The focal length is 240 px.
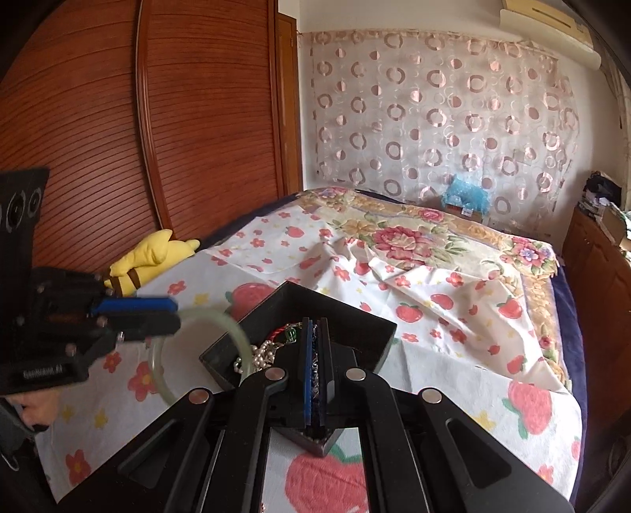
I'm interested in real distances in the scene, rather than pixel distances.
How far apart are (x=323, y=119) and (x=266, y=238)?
155.2cm

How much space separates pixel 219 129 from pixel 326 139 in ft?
4.388

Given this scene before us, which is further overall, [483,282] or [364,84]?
[364,84]

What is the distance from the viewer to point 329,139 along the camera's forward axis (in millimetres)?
1944

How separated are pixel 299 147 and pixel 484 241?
180.4 cm

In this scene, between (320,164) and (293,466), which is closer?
(293,466)

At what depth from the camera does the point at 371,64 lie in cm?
137.7

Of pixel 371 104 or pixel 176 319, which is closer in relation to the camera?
pixel 176 319

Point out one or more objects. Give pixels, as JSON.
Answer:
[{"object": "wooden wardrobe", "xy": [118, 118]}]

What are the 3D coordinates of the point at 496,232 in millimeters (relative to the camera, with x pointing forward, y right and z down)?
(961, 912, -168)

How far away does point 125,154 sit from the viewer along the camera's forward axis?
1.912 feet

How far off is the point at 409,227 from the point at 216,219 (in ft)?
2.889

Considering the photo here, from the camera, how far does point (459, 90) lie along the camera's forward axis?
3.810 feet

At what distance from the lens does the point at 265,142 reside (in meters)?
1.104

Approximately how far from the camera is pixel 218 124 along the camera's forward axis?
0.838 meters

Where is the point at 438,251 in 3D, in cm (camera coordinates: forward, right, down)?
(90.0, 50.5, -5.8)

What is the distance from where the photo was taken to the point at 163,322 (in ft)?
0.386

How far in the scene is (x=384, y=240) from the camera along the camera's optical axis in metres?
0.981
